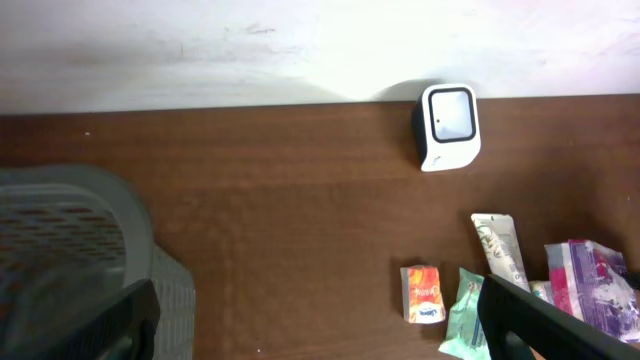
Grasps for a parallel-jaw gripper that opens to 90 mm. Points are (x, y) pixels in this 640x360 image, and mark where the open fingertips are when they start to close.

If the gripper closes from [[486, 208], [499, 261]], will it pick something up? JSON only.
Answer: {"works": false, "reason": "finger_hits_object"}

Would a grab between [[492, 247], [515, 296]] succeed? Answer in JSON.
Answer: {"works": false, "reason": "slips"}

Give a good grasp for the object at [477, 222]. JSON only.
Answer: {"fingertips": [[471, 251], [525, 255]]}

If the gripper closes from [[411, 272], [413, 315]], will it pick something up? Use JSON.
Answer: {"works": false, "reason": "too_narrow"}

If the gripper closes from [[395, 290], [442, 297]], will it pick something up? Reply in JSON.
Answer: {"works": true}

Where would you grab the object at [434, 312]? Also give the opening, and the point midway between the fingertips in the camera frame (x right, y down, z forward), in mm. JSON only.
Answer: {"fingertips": [[418, 264], [424, 325]], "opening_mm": 88, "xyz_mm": [153, 170, 484]}

